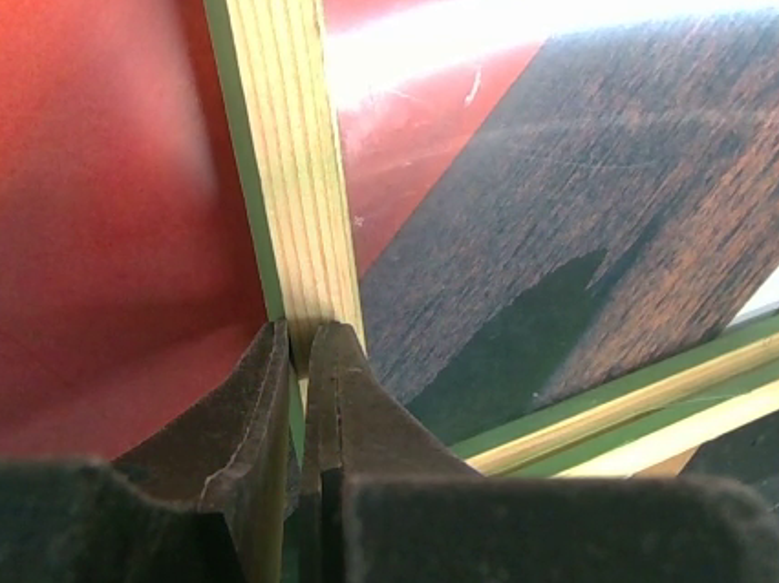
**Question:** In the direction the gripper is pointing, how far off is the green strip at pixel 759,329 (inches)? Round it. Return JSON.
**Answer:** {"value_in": 2}

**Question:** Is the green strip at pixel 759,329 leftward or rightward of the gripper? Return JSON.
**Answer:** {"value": "right"}

